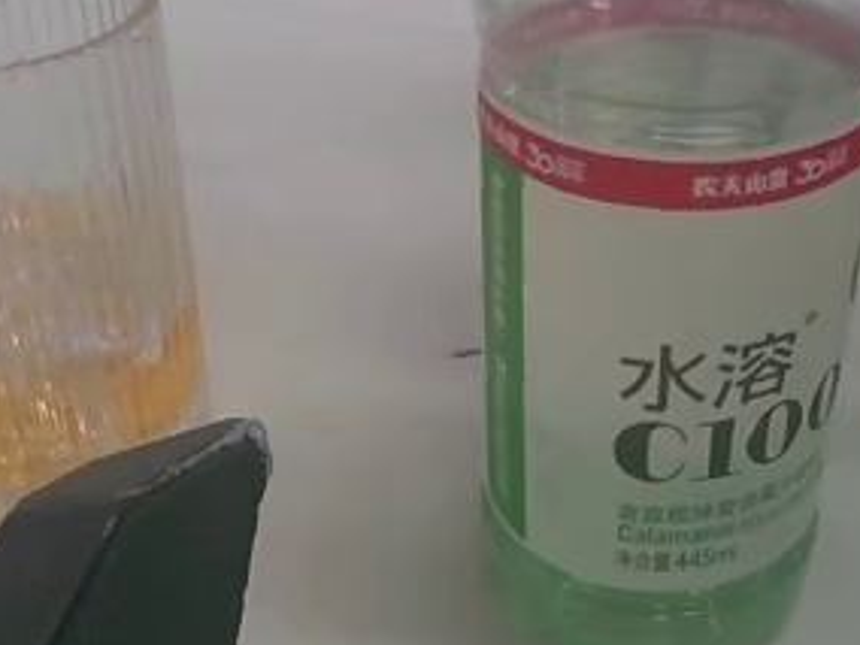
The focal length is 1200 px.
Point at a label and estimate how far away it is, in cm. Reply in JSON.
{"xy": [667, 295], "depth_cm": 17.1}
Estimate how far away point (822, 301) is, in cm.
17.9
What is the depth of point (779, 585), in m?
0.211
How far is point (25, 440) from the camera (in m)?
0.223
